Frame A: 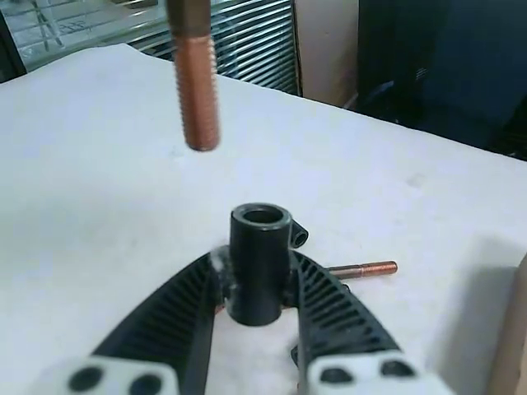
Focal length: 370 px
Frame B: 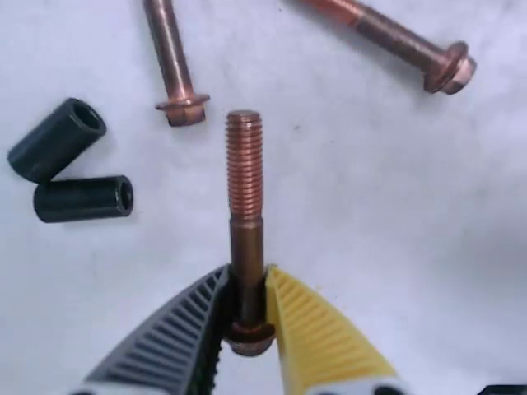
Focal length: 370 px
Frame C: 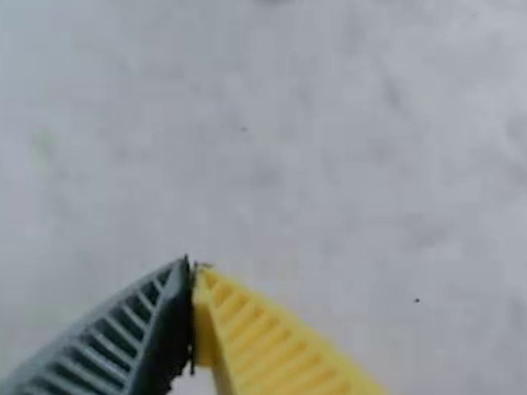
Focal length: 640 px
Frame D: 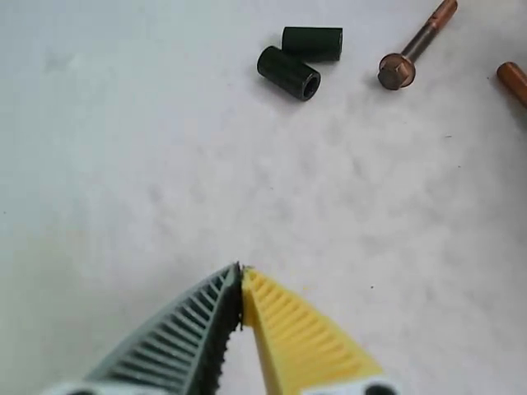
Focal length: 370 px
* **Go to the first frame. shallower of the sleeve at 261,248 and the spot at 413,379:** the spot at 413,379
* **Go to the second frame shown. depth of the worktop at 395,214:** 17.7 centimetres
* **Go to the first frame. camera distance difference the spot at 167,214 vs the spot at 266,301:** 22.1 centimetres
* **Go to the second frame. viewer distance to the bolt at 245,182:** 10.3 centimetres
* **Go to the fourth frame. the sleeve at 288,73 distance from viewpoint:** 20.0 centimetres
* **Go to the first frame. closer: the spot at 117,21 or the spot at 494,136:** the spot at 494,136
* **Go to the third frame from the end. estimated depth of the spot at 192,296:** 10.3 centimetres
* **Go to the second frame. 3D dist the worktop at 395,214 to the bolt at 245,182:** 10.1 centimetres
